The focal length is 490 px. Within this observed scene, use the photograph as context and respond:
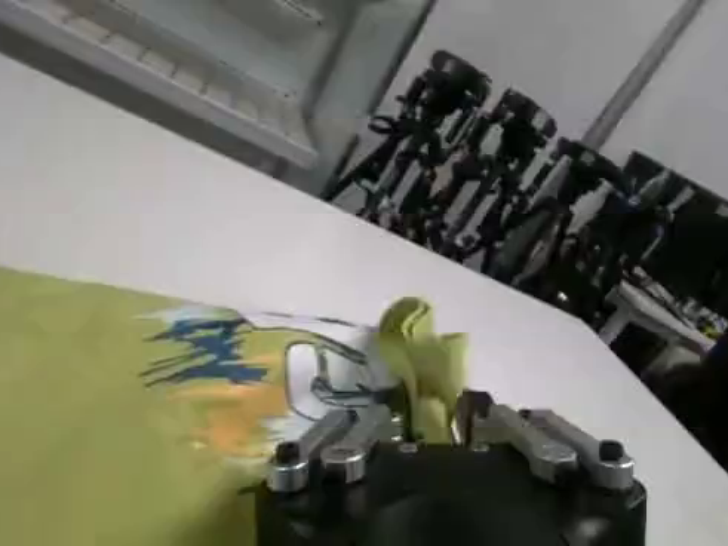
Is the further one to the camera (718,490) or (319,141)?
(319,141)

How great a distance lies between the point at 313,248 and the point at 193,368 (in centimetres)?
22.5

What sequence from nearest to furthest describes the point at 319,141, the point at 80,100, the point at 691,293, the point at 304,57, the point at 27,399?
the point at 27,399 → the point at 80,100 → the point at 319,141 → the point at 304,57 → the point at 691,293

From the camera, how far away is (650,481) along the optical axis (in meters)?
0.43

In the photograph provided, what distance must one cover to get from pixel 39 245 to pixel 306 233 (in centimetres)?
24.5

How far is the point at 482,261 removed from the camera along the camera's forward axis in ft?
4.93

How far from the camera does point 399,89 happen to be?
1481mm

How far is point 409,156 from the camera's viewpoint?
116.3 centimetres

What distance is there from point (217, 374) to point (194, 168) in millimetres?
278

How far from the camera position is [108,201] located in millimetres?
355

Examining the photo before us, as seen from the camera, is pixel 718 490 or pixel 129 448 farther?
pixel 718 490

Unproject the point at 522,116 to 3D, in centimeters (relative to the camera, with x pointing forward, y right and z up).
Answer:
(126.2, 42.0, 41.2)

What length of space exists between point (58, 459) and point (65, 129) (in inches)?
12.28

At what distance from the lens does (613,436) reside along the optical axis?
47.7 cm

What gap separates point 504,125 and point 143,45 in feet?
2.90

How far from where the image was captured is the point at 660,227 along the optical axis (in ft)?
4.57

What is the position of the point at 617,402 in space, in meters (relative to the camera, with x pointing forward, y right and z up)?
(0.573, 0.312, -0.159)

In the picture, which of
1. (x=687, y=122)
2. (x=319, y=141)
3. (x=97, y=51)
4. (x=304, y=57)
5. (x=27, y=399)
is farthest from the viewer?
(x=687, y=122)

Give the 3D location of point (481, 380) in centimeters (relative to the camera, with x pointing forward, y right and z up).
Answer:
(42.5, 10.4, -9.5)

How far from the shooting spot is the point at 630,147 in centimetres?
189.7

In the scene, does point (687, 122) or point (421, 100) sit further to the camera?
point (687, 122)

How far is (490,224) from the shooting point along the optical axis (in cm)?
149.1

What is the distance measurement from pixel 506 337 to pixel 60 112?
1.574 feet
